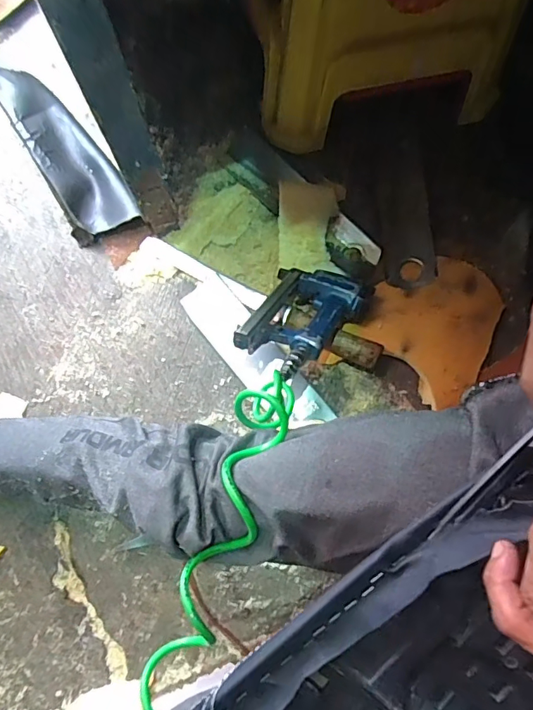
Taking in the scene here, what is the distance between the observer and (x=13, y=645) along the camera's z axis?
608 millimetres

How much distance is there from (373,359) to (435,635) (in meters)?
0.410

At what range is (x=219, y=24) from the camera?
921 mm

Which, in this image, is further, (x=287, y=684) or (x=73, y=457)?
(x=73, y=457)

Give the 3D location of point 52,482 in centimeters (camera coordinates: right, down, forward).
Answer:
(-22.6, 13.5, 48.9)

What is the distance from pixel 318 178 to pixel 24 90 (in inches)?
18.98

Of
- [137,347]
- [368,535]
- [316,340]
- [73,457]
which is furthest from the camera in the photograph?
[137,347]

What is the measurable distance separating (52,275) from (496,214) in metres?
0.705

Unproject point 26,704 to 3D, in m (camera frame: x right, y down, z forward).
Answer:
(-0.314, 0.457, 0.591)

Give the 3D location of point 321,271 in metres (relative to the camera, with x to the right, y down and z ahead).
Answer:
(0.080, -0.123, 0.721)

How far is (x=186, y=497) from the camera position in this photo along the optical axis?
0.415 meters

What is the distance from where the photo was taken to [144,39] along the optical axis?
2.784 feet

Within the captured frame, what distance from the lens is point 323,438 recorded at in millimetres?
433

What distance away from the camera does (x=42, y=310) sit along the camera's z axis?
2.393 feet

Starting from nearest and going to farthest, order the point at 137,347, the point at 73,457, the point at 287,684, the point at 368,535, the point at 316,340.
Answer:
the point at 287,684 → the point at 368,535 → the point at 73,457 → the point at 316,340 → the point at 137,347

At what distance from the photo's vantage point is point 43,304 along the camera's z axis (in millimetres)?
732

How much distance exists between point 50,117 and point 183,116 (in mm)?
212

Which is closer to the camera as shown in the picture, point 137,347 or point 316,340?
point 316,340

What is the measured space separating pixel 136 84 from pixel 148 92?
2.2 centimetres

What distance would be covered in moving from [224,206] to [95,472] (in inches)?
18.67

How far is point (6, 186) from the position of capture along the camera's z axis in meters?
0.784

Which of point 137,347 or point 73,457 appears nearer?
point 73,457

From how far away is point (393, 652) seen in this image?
1.030ft
